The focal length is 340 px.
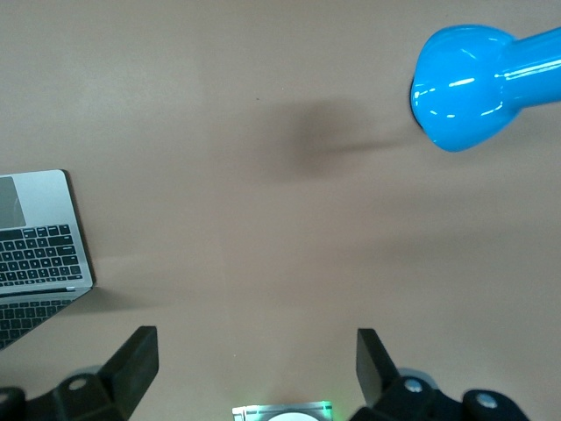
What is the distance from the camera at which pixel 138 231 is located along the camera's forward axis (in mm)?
580

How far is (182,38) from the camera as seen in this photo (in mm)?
508

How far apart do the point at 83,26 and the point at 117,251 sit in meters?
0.36

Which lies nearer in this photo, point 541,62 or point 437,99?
point 541,62

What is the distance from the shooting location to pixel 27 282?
0.59 meters

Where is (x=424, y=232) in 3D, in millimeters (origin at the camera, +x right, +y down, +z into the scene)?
(247, 37, 588)

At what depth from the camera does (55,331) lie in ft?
2.05

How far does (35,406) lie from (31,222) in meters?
0.58

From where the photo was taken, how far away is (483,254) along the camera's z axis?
1.966ft

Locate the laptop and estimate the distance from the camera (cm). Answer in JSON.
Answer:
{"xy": [39, 246], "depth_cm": 57.4}

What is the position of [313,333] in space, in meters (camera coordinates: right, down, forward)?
(0.057, 0.228, 0.633)

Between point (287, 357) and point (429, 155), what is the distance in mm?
445

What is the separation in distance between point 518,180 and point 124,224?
2.209ft

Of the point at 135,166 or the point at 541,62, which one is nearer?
the point at 541,62

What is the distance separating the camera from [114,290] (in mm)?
607

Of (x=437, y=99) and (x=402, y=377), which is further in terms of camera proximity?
(x=437, y=99)

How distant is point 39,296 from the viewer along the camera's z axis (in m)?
0.59

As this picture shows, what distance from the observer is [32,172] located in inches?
21.72
